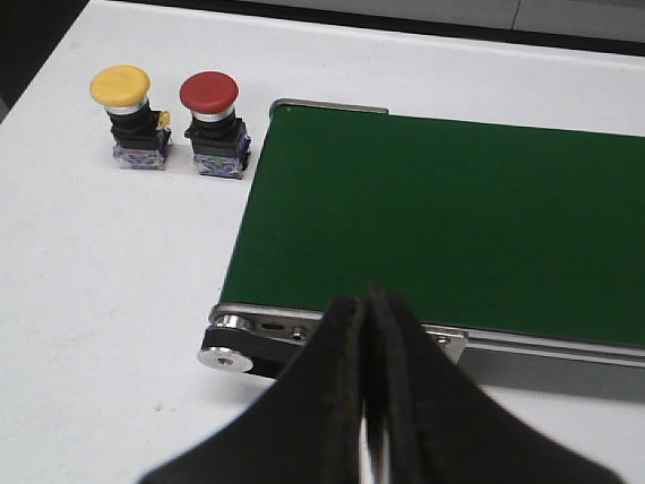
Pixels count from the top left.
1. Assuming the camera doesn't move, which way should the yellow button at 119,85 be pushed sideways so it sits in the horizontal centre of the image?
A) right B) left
A
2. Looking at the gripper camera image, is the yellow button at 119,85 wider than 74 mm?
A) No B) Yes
A
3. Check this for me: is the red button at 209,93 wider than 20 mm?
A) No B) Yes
B
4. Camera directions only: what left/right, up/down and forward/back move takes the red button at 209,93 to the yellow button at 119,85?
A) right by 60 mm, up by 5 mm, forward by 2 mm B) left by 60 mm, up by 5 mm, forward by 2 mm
B
